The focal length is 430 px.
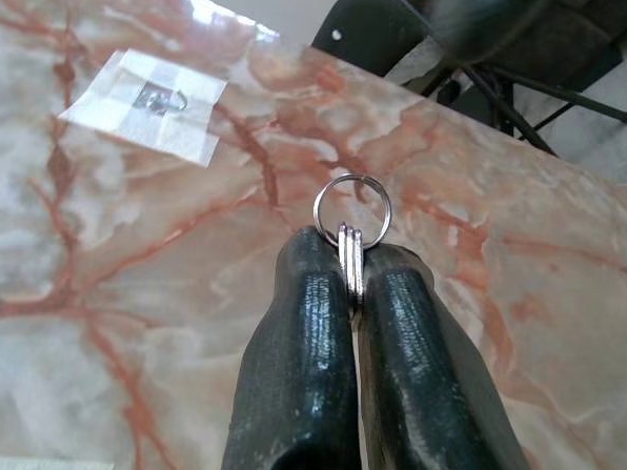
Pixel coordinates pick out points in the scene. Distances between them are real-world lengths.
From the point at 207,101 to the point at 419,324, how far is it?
33.7cm

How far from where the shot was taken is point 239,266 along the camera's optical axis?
0.290m

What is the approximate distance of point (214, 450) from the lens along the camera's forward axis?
23.0 cm

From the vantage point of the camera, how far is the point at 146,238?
0.277 meters

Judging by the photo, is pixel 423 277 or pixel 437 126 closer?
pixel 423 277

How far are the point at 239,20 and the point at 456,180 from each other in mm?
278

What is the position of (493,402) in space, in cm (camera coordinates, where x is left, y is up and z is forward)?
(-2.6, -2.4, 6.1)

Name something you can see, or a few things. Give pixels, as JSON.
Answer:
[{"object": "small silver key ring", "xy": [352, 209]}]

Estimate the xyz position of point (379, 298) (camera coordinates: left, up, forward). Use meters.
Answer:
(-0.011, -0.011, 0.072)

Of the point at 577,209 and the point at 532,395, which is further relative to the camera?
the point at 577,209

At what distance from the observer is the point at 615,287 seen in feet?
1.388

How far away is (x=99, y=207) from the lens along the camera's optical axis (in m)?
0.276

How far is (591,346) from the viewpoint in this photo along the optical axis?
1.207ft

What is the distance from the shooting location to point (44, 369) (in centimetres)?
22.1

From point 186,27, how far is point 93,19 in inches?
3.17

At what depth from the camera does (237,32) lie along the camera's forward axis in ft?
1.384

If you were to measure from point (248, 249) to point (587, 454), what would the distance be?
29.2 centimetres

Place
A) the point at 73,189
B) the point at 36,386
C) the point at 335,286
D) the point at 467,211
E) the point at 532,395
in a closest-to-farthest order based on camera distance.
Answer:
the point at 335,286
the point at 36,386
the point at 73,189
the point at 532,395
the point at 467,211
